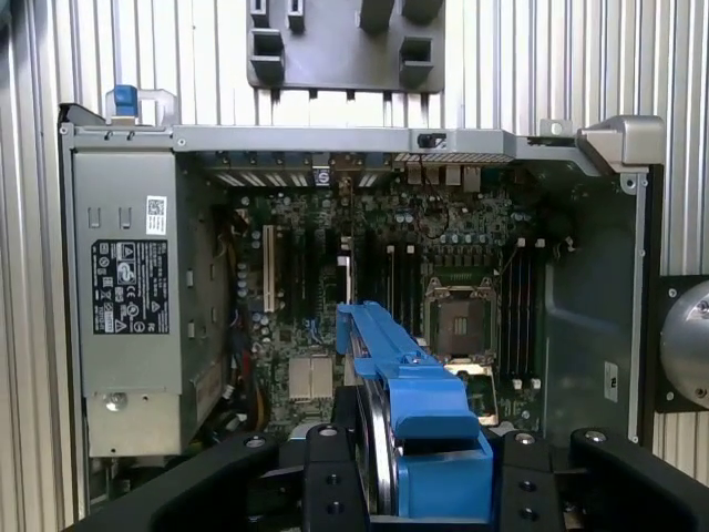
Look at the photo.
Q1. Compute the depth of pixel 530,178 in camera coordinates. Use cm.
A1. 45.4 centimeters

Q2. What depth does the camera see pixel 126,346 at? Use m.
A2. 0.297 meters

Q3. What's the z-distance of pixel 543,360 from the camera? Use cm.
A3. 46.7 centimeters

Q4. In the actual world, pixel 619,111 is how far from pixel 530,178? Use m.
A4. 0.140 meters

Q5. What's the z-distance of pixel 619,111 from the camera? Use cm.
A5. 48.1 centimeters

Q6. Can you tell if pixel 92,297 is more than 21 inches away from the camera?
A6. Nope

